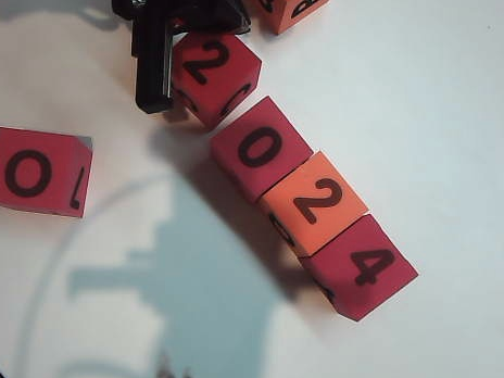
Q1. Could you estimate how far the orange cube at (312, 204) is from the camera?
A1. The camera is 0.324 m from the orange cube at (312, 204).

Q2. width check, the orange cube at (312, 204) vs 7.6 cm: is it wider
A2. No.

